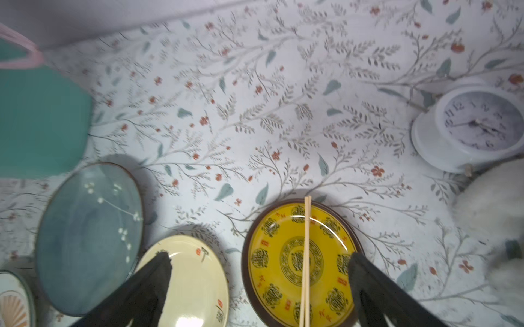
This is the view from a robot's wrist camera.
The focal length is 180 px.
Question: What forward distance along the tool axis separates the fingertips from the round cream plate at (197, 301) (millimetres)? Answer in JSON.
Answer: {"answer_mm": 83}

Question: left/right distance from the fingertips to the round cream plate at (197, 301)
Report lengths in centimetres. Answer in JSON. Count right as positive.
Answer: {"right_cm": -8.9}

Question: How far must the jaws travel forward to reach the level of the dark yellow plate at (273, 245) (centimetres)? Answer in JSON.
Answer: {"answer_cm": 11.4}

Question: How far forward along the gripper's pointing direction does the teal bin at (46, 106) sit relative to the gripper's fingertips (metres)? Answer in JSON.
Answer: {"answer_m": 0.250}

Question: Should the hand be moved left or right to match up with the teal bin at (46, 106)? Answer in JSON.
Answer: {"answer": "left"}

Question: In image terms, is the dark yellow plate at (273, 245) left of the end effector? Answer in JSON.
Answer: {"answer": false}

